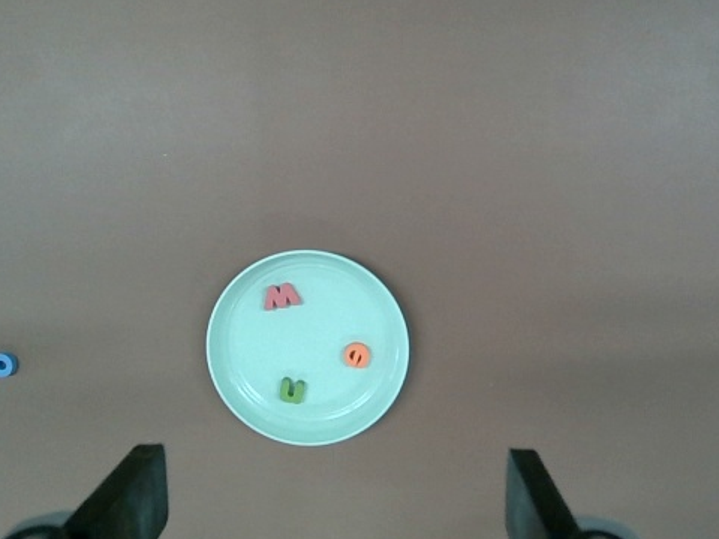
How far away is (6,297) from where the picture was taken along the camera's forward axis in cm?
60.6

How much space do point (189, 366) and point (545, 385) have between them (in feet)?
1.202

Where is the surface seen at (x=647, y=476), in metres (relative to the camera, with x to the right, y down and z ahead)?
(0.301, 0.216, 0.597)

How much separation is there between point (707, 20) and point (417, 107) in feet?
0.932

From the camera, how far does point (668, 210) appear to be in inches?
21.72

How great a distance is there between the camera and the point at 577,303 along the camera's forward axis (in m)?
0.572

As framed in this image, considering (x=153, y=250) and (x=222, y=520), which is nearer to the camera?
(x=153, y=250)

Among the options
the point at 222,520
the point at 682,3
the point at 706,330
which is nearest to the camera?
the point at 682,3

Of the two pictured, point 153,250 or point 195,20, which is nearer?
point 195,20

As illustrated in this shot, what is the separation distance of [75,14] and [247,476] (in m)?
0.495

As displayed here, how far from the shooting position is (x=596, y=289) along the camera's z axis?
569mm

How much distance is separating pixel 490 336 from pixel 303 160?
0.837 feet

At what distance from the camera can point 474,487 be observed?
2.001ft

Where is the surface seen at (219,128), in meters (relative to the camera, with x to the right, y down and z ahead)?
(-0.136, -0.138, 0.565)

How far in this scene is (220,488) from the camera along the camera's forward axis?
0.628 metres

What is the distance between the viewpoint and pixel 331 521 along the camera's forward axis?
0.626 m

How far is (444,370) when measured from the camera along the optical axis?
59.1 cm

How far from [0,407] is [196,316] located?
237mm

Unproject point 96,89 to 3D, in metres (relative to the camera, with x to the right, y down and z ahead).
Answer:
(-0.256, -0.176, 0.565)

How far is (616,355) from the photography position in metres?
0.578

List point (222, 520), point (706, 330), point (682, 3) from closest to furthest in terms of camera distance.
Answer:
1. point (682, 3)
2. point (706, 330)
3. point (222, 520)

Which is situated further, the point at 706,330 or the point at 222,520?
the point at 222,520

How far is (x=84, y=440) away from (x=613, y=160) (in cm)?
61.4
